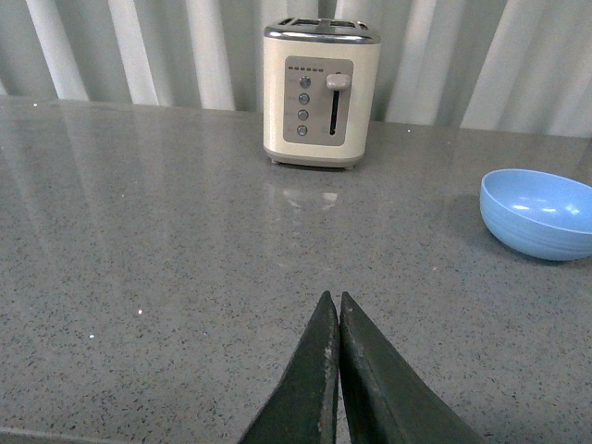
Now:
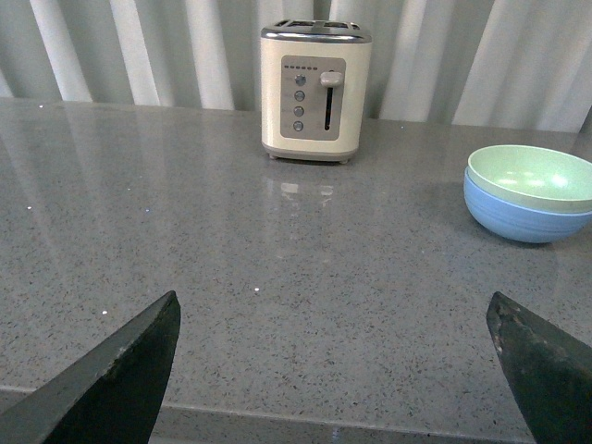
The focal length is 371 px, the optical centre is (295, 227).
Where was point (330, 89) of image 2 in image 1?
[336, 92]
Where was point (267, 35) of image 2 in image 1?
[271, 34]
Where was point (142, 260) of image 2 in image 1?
[135, 276]
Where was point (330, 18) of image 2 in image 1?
[336, 17]
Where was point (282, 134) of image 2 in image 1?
[285, 139]
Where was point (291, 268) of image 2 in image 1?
[294, 287]
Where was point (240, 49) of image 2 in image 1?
[241, 48]
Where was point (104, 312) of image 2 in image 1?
[92, 336]
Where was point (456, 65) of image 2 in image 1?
[465, 66]
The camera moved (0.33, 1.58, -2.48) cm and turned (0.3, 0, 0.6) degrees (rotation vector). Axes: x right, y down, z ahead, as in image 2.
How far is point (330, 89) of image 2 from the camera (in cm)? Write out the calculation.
Same point in image 1: (336, 92)
Lens distortion: small
With the camera's turn undone = (336, 92) rotated by (-0.3, 0, -0.6) degrees = (335, 94)
Shift in x = 335 - 330 = 5 px, too small to triangulate
Depth ≈ 50.2 cm
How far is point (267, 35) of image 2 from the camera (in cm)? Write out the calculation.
Same point in image 1: (271, 34)
Lens distortion: small
With the camera's turn undone = (271, 34) rotated by (-0.3, 0, -0.6) degrees = (269, 37)
Shift in x = 269 - 267 = 2 px, too small to triangulate
Depth ≈ 48.2 cm
